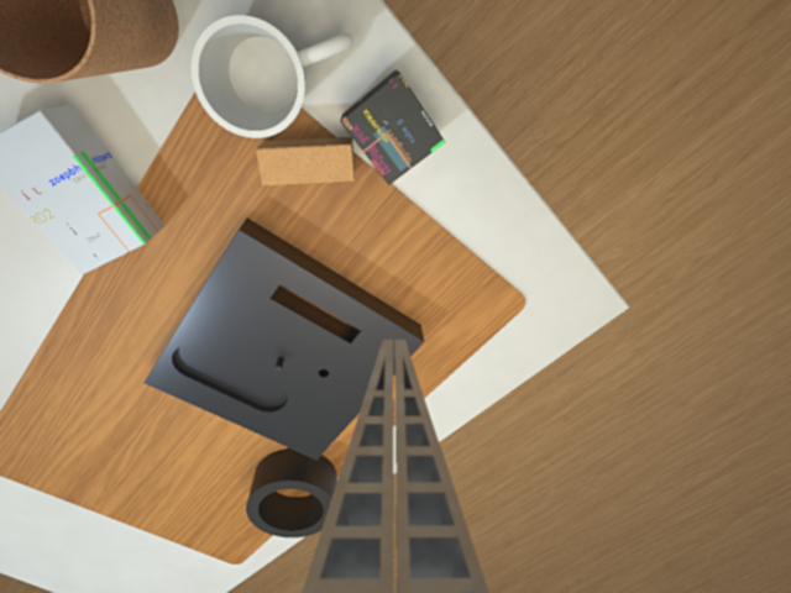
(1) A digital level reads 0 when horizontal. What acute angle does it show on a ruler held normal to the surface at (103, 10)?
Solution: 1°.
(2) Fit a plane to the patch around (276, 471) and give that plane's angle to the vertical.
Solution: 0°.
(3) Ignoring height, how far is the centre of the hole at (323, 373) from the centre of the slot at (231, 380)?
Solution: 9.2 cm.
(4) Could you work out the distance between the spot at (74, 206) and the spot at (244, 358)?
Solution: 18.9 cm.
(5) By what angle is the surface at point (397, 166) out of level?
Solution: 0°.
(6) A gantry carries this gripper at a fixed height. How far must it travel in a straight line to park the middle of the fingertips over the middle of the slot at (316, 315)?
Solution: 13.2 cm.
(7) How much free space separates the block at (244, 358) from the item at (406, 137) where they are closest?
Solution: 10.6 cm.
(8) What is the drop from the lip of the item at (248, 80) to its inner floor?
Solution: 5.5 cm.
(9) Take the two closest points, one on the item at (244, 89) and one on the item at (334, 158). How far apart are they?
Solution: 1.4 cm.
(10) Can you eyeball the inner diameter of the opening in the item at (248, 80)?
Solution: 6.5 cm.
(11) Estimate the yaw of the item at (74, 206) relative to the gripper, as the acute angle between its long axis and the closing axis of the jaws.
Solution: 66°.
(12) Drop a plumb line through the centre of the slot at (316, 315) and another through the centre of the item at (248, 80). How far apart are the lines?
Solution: 20.3 cm.
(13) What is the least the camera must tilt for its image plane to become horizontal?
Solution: 29°.
